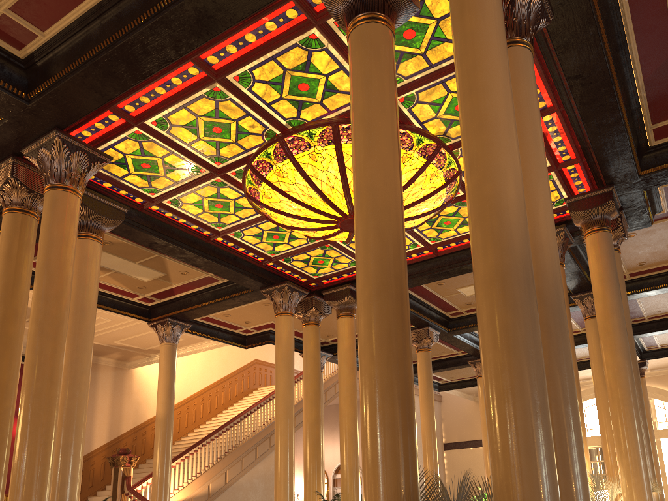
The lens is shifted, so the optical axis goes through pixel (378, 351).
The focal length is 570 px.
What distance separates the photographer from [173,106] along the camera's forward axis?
20.2ft

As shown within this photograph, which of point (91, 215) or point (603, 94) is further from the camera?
point (91, 215)

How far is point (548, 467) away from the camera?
296 cm

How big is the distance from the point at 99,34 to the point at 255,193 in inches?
109

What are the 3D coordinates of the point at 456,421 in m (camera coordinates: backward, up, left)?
(-26.66, -3.30, -3.73)

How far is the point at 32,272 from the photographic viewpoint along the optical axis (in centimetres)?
1004

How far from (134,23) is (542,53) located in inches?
150

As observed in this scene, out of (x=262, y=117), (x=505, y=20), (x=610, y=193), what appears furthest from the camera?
(x=610, y=193)

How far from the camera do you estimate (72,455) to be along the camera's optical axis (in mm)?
6525

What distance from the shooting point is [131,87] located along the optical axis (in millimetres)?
5447

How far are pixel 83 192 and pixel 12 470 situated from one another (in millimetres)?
3078

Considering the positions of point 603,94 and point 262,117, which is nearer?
point 603,94

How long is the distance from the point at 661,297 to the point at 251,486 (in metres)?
11.4

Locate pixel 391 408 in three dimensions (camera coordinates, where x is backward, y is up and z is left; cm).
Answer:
(-343, -34, -8)

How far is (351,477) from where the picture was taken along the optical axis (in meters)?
10.0

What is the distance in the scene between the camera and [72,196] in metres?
6.14

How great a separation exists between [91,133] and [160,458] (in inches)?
269

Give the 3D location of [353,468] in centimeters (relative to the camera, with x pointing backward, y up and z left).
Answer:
(-1007, -207, 42)

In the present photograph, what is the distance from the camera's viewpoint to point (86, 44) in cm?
512

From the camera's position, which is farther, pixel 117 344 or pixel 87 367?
pixel 117 344

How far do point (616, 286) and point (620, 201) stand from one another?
1.42 metres

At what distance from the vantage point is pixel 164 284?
11.0 meters

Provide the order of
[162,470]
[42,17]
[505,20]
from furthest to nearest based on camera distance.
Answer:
[162,470] > [42,17] > [505,20]
